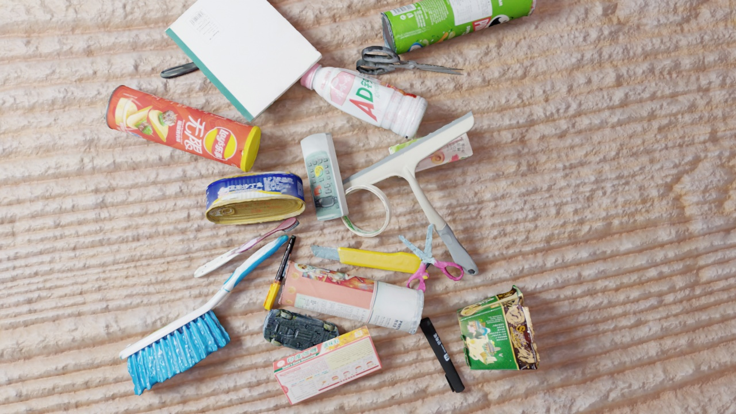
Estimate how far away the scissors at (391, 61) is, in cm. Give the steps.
Opposite edges: (356, 69), (461, 69)
Actual size across the line of sight ≈ 16.5 cm
Size in pixels = 461 - 356 = 105 px
Focal length ≈ 530 px
Distance from the camera = focal length × actual size / size in pixels = 530 × 16.5 / 105 = 83.3 cm
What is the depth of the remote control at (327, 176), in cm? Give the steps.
Opposite edges: (315, 133), (334, 219)
Actual size across the line of sight ≈ 13.6 cm
Size in pixels = √((334 - 315)² + (219 - 133)²) = 88 px
Distance from the camera = focal length × actual size / size in pixels = 530 × 13.6 / 88 = 81.9 cm
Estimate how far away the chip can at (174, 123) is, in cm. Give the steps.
Opposite edges: (108, 103), (258, 151)
Actual size across the line of sight ≈ 23.7 cm
Size in pixels = √((258 - 108)² + (151 - 103)²) = 157 px
Distance from the camera = focal length × actual size / size in pixels = 530 × 23.7 / 157 = 80.0 cm
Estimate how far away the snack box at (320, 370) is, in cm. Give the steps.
Opposite edges: (279, 384), (374, 346)
Actual size across the line of sight ≈ 15.9 cm
Size in pixels = √((374 - 279)² + (384 - 346)²) = 102 px
Distance from the camera = focal length × actual size / size in pixels = 530 × 15.9 / 102 = 82.6 cm
